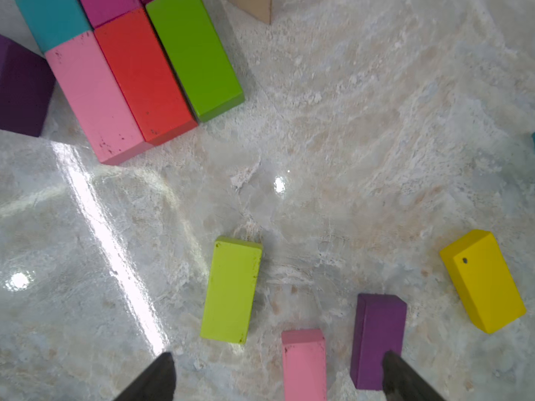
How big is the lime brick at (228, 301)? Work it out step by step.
True span ≈ 6.2 cm
Edges: (221, 341), (240, 240)
Span in the image = sqrt((240 - 221)^2 + (341 - 240)^2) = 103 px
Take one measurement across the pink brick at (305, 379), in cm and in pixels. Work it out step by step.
True span ≈ 2.9 cm
Edges: (283, 381), (326, 379)
Span in the image = sqrt((326 - 283)^2 + (381 - 379)^2) = 43 px
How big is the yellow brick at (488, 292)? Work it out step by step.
True span ≈ 6.5 cm
Edges: (463, 236), (504, 326)
Span in the image = sqrt((504 - 463)^2 + (326 - 236)^2) = 99 px
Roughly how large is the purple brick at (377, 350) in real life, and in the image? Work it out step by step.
True span ≈ 6.3 cm
Edges: (373, 390), (383, 294)
Span in the image = sqrt((383 - 373)^2 + (390 - 294)^2) = 97 px
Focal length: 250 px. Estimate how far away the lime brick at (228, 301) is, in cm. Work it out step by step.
Distance = focal length * true span / span in the image = 250 * 6.2 / 103 = 15.0 cm
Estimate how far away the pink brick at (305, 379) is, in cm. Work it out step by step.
Distance = focal length * true span / span in the image = 250 * 2.9 / 43 = 16.9 cm
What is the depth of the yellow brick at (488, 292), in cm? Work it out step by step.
Distance = focal length * true span / span in the image = 250 * 6.5 / 99 = 16.4 cm
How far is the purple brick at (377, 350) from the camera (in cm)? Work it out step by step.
Distance = focal length * true span / span in the image = 250 * 6.3 / 97 = 16.2 cm
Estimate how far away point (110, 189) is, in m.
0.16
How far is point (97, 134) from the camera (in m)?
0.14
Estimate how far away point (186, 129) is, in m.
0.16
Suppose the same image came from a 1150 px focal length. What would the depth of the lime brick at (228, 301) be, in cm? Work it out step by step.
Distance = focal length * true span / span in the image = 1150 * 6.2 / 103 = 69.2 cm
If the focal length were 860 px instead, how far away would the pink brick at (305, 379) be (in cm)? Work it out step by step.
Distance = focal length * true span / span in the image = 860 * 2.9 / 43 = 58.0 cm
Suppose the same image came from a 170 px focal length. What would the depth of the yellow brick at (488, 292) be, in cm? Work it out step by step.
Distance = focal length * true span / span in the image = 170 * 6.5 / 99 = 11.2 cm
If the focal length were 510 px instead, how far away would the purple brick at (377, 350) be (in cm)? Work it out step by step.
Distance = focal length * true span / span in the image = 510 * 6.3 / 97 = 33.1 cm
